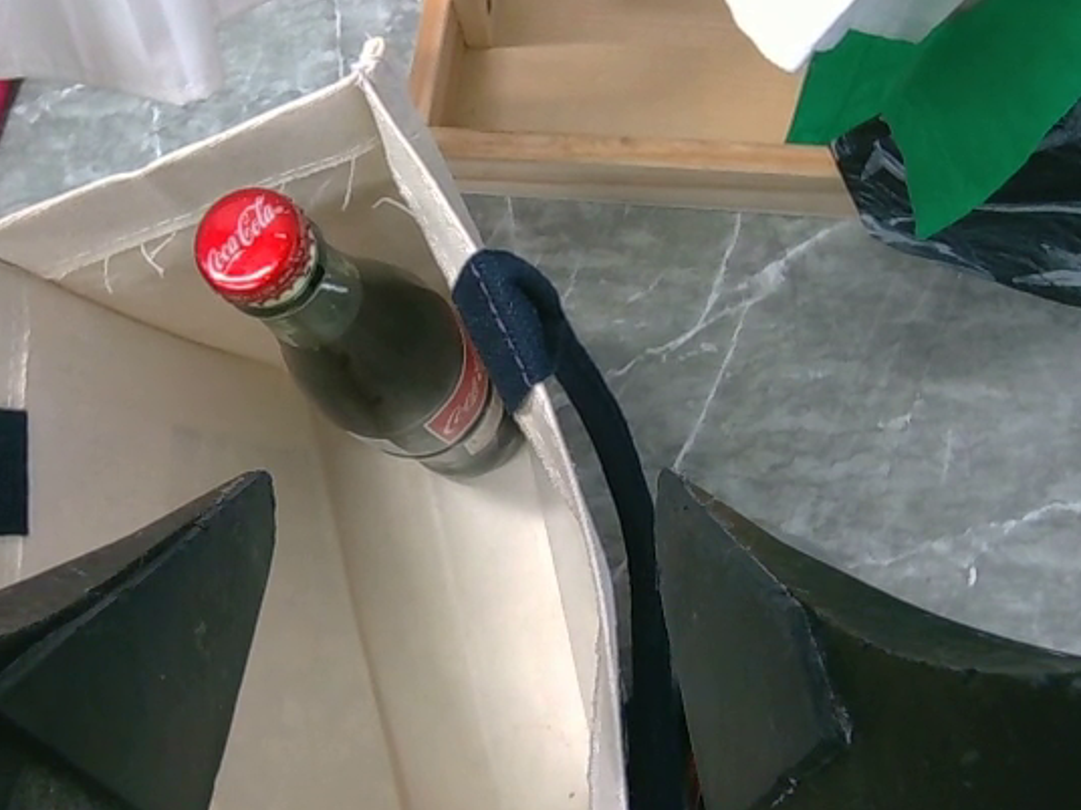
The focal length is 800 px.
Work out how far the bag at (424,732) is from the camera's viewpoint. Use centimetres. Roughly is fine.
43 centimetres, roughly.
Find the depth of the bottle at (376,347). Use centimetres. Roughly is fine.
Somewhere near 24 centimetres.
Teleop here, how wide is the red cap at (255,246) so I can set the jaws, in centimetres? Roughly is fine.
3 centimetres, roughly.
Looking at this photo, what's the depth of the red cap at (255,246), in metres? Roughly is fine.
It's 0.18 metres away.
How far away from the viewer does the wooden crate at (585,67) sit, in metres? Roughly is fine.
Roughly 0.48 metres from the viewpoint.
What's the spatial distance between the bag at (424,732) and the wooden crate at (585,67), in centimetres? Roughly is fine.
The distance is about 40 centimetres.
